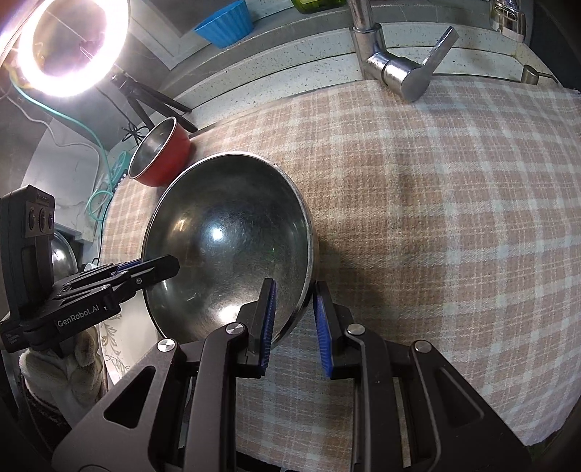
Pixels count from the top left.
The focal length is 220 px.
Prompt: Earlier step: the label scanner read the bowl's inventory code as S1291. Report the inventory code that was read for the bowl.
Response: The bowl's inventory code was read as S1291.

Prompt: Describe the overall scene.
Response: A black gripper reaches over a countertop covered with a checkered cloth, with a large dark metallic bowl at its fingers. A smaller red bowl sits behind it, near a sink with a metal faucet. A bright light and a small tripod stand at the upper left.

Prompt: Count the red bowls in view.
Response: One

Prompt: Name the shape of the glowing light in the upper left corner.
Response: A ring

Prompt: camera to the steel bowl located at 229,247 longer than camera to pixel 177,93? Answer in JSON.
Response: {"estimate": false}

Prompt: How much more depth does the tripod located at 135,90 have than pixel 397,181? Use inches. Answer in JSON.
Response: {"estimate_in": 3.9}

